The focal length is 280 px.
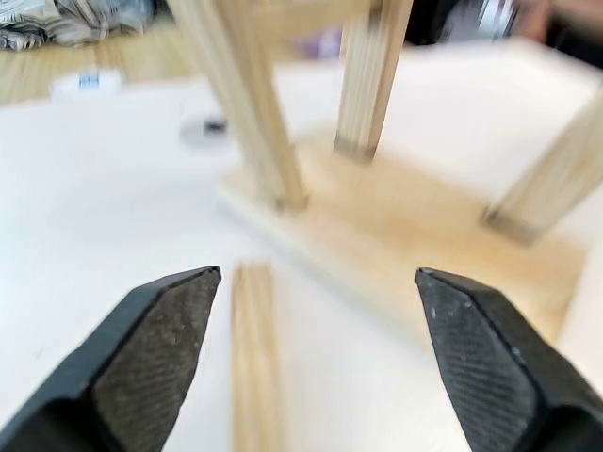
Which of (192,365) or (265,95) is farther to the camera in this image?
(265,95)

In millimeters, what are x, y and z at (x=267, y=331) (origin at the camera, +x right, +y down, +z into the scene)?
(-28, 54, 183)

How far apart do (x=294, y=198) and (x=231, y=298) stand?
0.086 meters

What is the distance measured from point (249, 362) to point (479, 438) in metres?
0.132

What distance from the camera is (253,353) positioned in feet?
0.571

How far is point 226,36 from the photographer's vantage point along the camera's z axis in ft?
0.417

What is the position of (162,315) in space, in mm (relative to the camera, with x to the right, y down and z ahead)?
(-35, 16, 67)

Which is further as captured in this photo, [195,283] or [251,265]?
[251,265]

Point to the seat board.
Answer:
(415, 236)

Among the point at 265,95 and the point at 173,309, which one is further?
the point at 265,95

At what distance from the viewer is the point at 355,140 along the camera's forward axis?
262 mm

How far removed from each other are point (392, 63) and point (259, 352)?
0.230 meters

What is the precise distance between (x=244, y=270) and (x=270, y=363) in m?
0.070

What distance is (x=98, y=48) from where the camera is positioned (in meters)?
0.513

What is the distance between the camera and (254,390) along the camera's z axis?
16.1 cm

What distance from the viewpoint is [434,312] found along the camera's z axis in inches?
3.32

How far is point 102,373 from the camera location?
51mm

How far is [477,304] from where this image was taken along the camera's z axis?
6.5 centimetres
